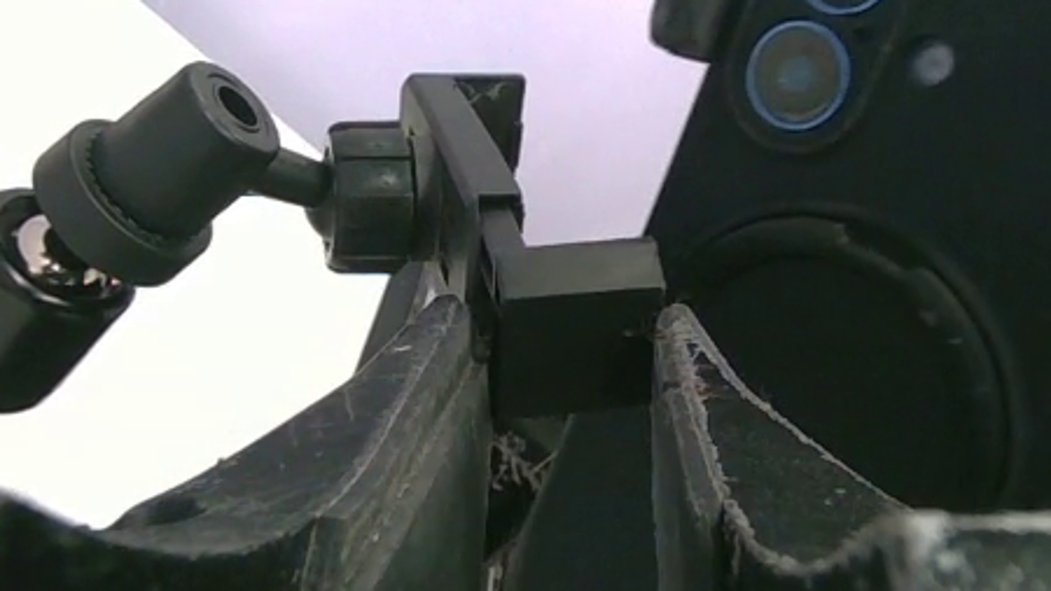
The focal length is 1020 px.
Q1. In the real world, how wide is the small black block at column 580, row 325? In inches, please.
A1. 0.8 inches

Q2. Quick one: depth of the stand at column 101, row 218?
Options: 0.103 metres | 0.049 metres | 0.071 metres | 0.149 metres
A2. 0.149 metres

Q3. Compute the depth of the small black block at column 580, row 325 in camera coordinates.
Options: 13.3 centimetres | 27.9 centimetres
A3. 13.3 centimetres

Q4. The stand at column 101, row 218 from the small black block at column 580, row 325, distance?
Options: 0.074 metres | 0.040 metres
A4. 0.074 metres

